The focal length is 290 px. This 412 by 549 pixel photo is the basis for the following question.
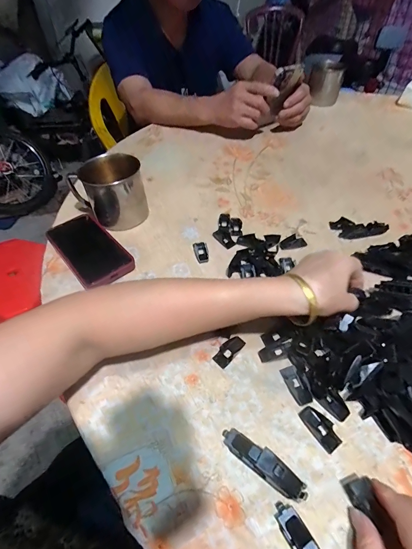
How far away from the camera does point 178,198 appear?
0.544m

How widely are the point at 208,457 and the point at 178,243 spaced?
291 millimetres

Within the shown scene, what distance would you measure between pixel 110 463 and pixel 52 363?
116 mm

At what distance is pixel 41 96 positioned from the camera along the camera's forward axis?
181.1 cm

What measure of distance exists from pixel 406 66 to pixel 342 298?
7.847 ft

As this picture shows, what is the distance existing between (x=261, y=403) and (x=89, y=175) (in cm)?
43.7

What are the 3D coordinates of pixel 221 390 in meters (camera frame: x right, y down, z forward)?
(0.016, 0.126, 0.314)

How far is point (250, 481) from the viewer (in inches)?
10.36

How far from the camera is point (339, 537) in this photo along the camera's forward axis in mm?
237

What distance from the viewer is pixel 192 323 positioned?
0.287 m

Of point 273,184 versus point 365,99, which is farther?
point 365,99

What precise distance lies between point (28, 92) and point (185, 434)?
2.186 metres

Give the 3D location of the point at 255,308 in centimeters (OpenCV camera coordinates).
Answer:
(4.9, 3.3, 28.5)

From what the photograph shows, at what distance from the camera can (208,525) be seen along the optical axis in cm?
24.3

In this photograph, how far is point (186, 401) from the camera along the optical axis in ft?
1.009

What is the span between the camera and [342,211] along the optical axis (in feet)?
1.694

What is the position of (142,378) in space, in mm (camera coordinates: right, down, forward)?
(-71, 116, 322)

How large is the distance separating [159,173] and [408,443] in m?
0.578

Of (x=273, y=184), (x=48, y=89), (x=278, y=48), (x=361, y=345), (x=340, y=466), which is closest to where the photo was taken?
(x=340, y=466)

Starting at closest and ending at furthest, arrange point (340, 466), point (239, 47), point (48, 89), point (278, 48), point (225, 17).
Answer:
point (340, 466)
point (225, 17)
point (239, 47)
point (48, 89)
point (278, 48)

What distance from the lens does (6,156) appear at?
168.3cm

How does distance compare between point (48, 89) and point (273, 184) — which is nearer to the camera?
point (273, 184)

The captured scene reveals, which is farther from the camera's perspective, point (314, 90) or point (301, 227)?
point (314, 90)
